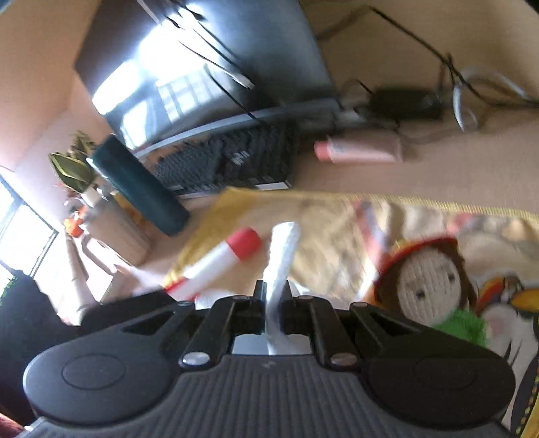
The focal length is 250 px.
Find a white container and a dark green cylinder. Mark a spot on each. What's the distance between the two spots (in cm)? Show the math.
White container: at (216, 266), depth: about 30.0 cm
Dark green cylinder: at (141, 189), depth: about 37.9 cm
Difference across the image: about 18.5 cm
Depth difference = 37.9 - 30.0 = 7.9 cm
Straight-line distance = sqrt(difference across the image^2 + depth difference^2) = sqrt(18.5^2 + 7.9^2) = 20.1 cm
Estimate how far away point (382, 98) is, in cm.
32.4
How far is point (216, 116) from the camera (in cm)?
38.9
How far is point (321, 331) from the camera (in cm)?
6.7
